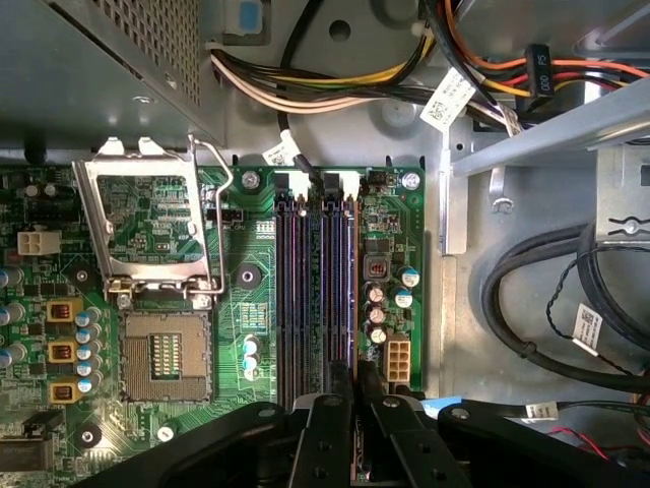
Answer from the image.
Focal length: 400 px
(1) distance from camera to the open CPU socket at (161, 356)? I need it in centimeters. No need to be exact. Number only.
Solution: 18
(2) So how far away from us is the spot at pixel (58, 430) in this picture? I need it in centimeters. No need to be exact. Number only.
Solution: 18
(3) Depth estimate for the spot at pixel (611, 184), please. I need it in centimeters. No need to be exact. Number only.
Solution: 14
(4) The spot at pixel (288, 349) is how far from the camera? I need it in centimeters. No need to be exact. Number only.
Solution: 18
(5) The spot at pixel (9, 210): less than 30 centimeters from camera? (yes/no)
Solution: yes
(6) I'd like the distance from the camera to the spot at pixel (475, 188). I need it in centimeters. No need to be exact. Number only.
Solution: 20
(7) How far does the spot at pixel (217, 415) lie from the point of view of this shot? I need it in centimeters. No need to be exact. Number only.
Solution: 19
